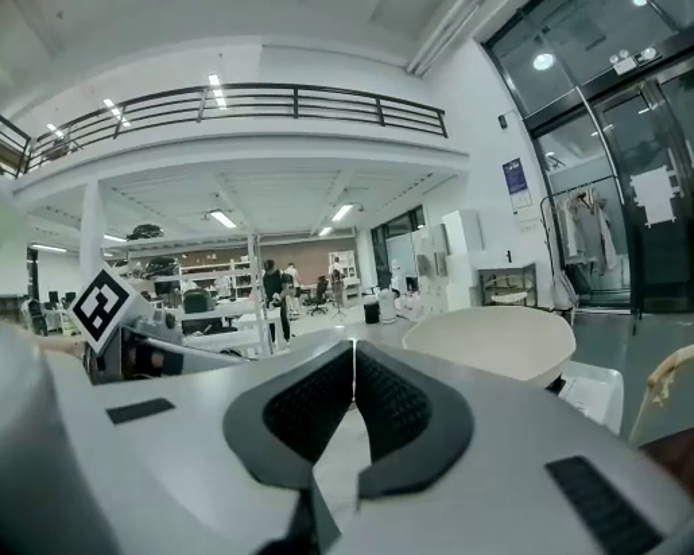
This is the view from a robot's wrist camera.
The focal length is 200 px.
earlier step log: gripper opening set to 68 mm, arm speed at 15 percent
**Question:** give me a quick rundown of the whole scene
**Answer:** A wide-angle view from behind a gripper with dark textured jaws looks into a bright white workspace with a mezzanine above. There are desks, chairs and a few people in the background, with a black-and-white square marker on the left and a large pale rounded object on the right. Glass doors and some hanging clothes are over on the far right.

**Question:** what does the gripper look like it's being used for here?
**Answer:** It's hard to say for sure, since the jaws aren't clearly holding anything, but it may be getting ready to handle something near the pale rounded object ahead.

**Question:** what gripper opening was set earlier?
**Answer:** The gripper opening was set to 68 mm.

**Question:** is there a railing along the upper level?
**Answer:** Yes, a dark railing runs along the edge of the upper level.

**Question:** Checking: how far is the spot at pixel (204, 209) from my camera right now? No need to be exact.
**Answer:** Its depth is about 12 feet.

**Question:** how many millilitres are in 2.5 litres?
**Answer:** 2.5 litres is 2500 millilitres.

